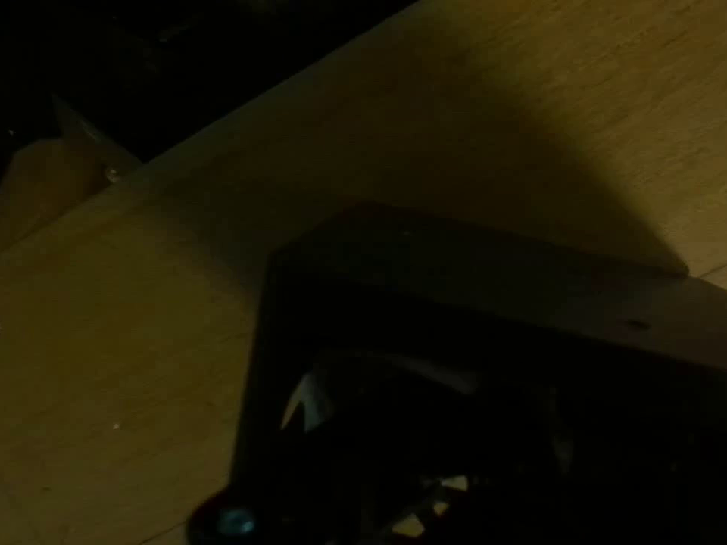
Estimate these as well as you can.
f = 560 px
Q: is pixel (x=232, y=260) closer than 10 cm to the camera
Return a boolean.
A: False
Q: Given pixel (x=124, y=509) and pixel (x=584, y=48), return the one farther from the camera.
A: pixel (x=124, y=509)
Q: farther from camera: pixel (x=676, y=219) or pixel (x=206, y=297)?
A: pixel (x=206, y=297)
Q: Depth reading at pixel (x=151, y=466) (centimeters)?
A: 25.9
